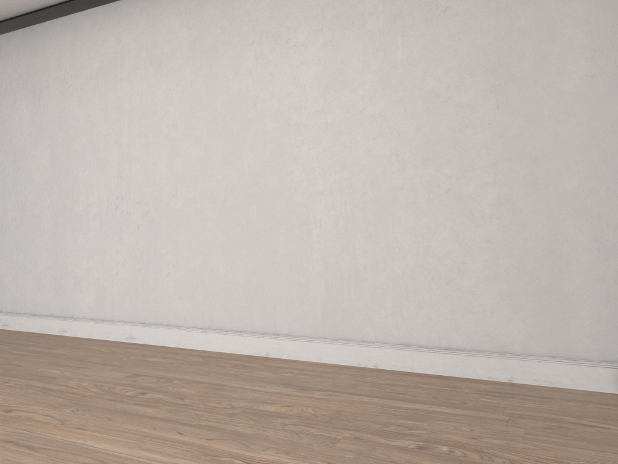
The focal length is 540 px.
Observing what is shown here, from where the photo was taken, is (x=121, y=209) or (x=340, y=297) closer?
(x=340, y=297)

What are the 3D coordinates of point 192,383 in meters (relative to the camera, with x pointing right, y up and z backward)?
(-0.58, -0.73, -2.66)

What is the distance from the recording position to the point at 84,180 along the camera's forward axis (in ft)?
13.2

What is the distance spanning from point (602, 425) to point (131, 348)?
276 cm

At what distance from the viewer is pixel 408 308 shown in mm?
2884

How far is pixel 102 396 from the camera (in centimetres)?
245

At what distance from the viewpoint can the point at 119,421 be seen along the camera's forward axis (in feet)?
6.90

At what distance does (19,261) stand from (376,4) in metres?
3.40

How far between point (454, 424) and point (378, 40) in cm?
203

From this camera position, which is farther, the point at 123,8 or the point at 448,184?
the point at 123,8

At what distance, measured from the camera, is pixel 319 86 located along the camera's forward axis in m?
3.13

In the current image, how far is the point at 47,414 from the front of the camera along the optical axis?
220cm

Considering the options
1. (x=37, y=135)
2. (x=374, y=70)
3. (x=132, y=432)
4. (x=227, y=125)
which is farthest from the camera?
(x=37, y=135)

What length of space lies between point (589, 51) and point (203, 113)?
2.25 meters

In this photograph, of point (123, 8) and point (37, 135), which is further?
point (37, 135)

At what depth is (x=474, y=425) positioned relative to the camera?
79.8 inches

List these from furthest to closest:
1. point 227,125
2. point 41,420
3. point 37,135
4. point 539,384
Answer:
point 37,135 → point 227,125 → point 539,384 → point 41,420

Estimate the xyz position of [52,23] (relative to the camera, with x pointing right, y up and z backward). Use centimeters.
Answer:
(-200, 166, -418)

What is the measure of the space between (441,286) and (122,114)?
2.55 metres

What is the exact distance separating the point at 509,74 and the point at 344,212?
1114mm

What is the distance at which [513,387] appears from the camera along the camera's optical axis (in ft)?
8.32

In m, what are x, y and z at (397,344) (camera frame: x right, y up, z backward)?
(0.48, -0.58, -2.91)

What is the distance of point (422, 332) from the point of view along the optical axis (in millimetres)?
2850
